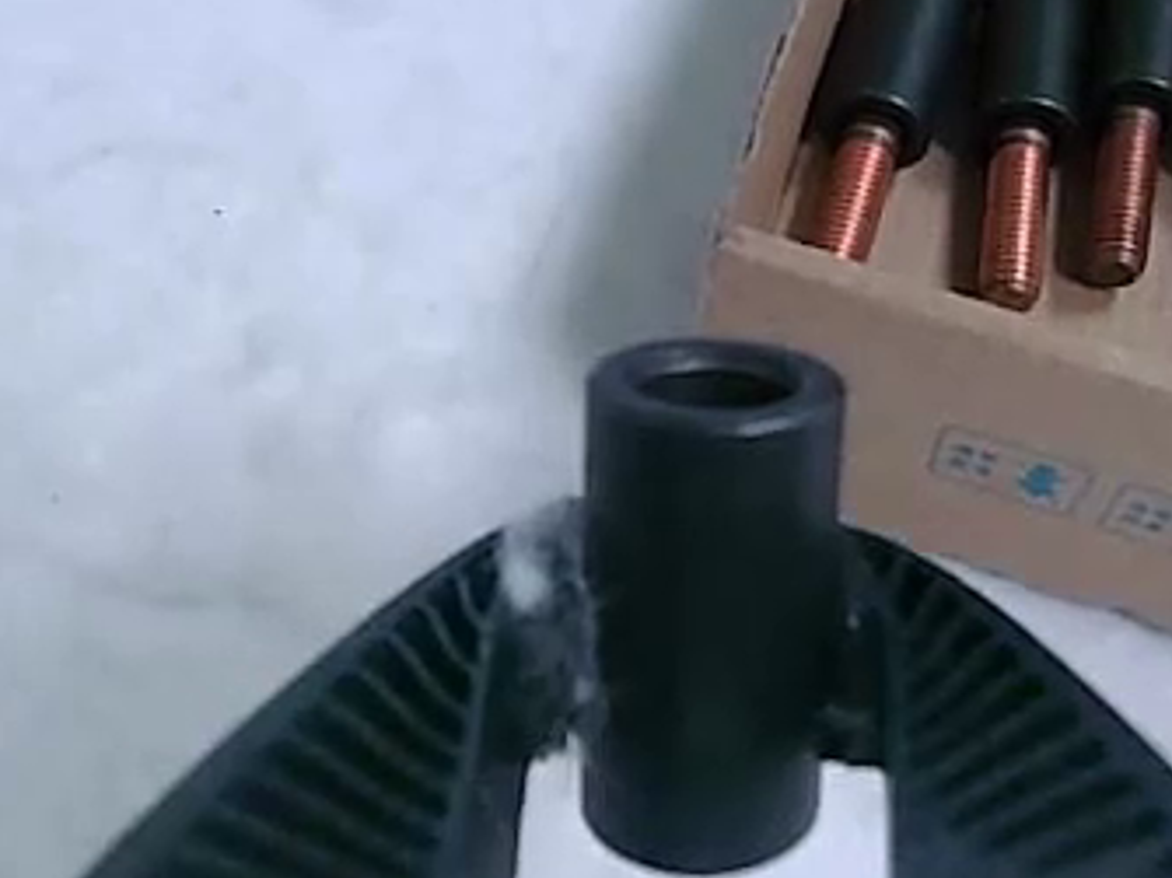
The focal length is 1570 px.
Before the grasp: does the black sleeve fit within a 4 centimetres grip aperture? (yes/no)

yes

The black sleeve — real length? Roughly is fine. Write numbers in words.

four centimetres

